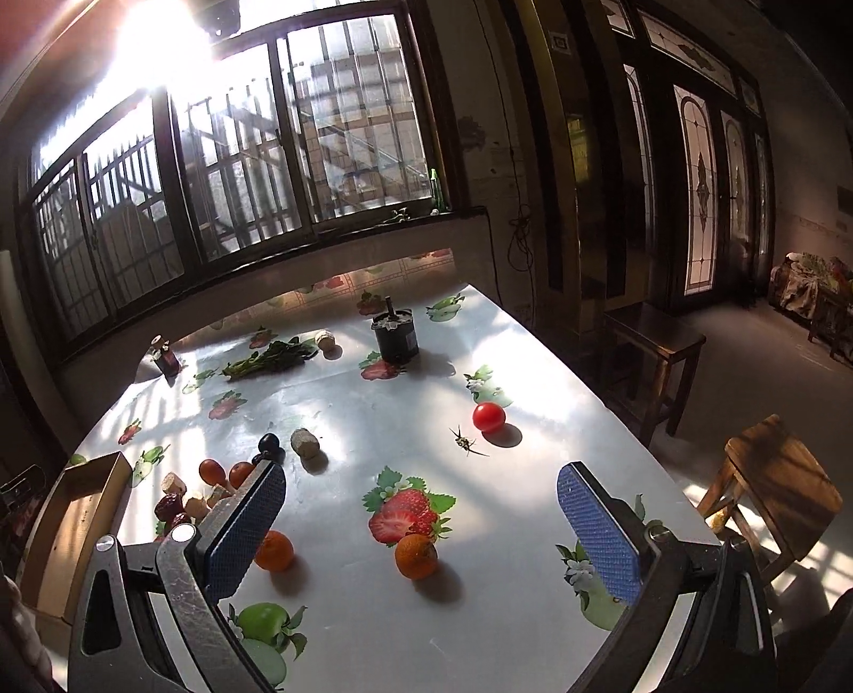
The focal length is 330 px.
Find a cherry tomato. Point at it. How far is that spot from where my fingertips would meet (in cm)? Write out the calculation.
Where the fingertips would meet: at (424, 458), depth ≈ 12.9 cm
Cherry tomato: at (487, 417), depth ≈ 30.5 cm
Forward = object depth − fingertip depth = 30.5 − 12.9 = 17.6 cm
Right of the fingertips ≈ 6.1 cm
Down from the fingertips ≈ 1.0 cm
Distance = √(forward² + right² + down²) = √(17.6² + 6.1² + 1.0²) = 18.7 cm
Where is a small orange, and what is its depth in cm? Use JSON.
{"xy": [416, 556], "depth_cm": 18.7}
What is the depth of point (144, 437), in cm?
41.6
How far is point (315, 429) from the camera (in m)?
0.37
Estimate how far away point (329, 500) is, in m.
0.28
